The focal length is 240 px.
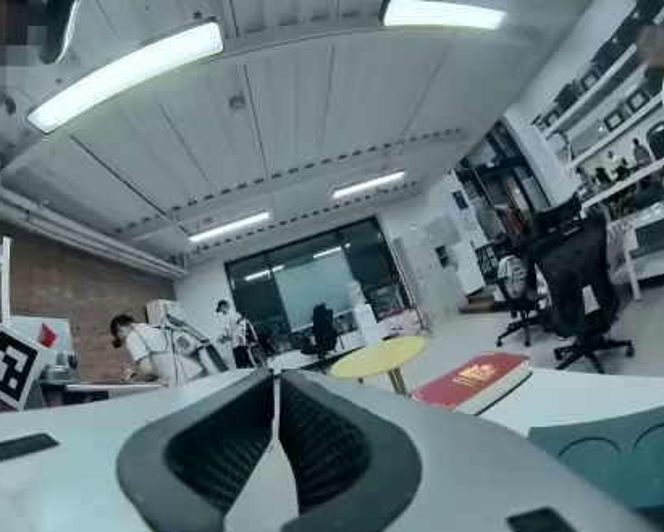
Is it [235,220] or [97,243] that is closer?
[97,243]

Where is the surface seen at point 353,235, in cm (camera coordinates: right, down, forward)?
(42.3, -60.4, 487.2)

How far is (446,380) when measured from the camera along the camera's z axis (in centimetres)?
64.5

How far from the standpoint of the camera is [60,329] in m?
1.097

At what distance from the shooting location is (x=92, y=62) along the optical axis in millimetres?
760

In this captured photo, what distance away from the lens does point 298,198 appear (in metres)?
4.028

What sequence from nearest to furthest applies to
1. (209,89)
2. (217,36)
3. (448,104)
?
(217,36)
(209,89)
(448,104)

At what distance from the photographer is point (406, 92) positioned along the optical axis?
2.443 m

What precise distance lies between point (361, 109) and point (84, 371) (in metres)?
4.240

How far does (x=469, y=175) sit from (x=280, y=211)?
4.090m

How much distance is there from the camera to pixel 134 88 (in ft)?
3.156

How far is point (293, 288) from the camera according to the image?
4.550 metres

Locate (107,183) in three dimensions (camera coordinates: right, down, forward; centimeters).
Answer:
(-229.7, -85.6, 177.6)

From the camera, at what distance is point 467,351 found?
2797 mm

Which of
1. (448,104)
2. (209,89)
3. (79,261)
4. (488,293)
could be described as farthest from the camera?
(488,293)

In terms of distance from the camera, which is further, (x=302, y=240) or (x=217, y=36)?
(x=302, y=240)

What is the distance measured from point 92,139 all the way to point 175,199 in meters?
1.399

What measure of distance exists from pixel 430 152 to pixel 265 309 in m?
4.020

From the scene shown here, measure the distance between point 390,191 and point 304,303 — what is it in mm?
2711

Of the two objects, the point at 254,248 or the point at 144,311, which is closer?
the point at 144,311

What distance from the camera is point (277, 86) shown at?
5.759 ft

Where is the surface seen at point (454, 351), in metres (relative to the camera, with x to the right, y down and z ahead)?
(1.561, 1.066, 2.970)

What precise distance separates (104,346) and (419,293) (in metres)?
5.107
